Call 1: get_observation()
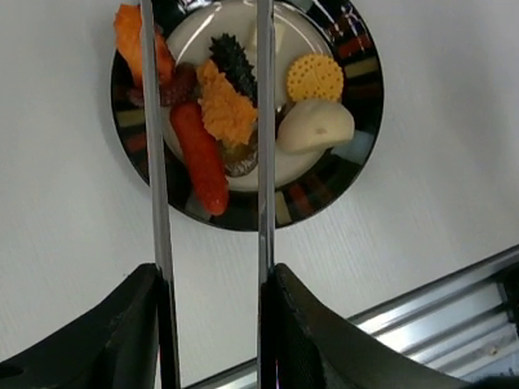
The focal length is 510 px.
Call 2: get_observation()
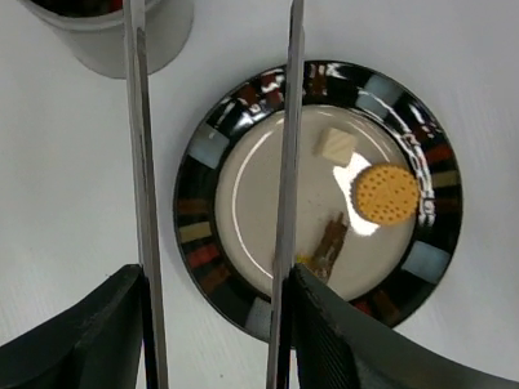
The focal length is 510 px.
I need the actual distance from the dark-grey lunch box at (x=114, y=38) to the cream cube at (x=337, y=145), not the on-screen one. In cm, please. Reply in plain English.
Around 19.0 centimeters.
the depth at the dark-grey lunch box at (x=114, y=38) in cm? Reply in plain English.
Depth: 27.7 centimeters.
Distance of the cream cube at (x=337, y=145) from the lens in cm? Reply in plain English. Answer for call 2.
Looks like 39.5 centimeters.
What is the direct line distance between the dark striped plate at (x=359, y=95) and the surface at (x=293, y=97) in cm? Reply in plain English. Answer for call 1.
Somewhere around 5.7 centimeters.
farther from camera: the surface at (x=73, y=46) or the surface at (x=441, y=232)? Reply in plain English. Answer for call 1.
Looks like the surface at (x=441, y=232).
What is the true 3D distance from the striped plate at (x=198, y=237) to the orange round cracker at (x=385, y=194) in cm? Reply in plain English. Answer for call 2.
~14.9 centimeters
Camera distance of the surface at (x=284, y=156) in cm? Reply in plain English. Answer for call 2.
About 40.2 centimeters.
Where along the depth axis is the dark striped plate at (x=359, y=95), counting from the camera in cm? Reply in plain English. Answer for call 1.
Roughly 43.6 centimeters.
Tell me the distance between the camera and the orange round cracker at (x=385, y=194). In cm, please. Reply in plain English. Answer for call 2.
The orange round cracker at (x=385, y=194) sits about 40.2 centimeters away.
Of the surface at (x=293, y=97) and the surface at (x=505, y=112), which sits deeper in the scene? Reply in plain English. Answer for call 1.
The more distant is the surface at (x=505, y=112).
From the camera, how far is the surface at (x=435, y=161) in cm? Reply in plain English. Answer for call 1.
47.6 centimeters from the camera.
